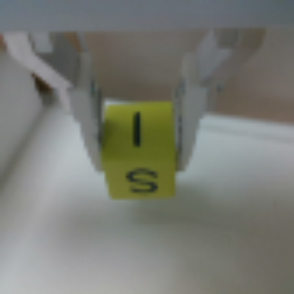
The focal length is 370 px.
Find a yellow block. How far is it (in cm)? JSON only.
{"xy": [138, 152], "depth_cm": 18.9}
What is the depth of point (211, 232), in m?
0.20
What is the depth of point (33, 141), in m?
0.25
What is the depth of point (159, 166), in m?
0.19
